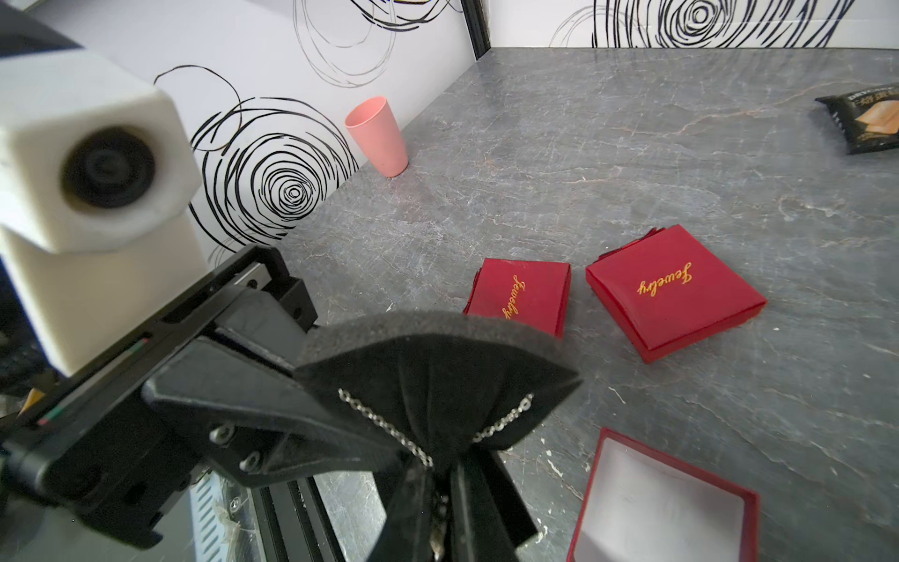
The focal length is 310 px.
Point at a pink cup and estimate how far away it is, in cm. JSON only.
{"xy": [372, 127], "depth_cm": 48.3}
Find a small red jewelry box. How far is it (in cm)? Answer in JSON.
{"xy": [519, 291], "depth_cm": 29.6}
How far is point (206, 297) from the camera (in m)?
0.13
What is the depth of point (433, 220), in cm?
45.9
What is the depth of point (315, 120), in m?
0.62
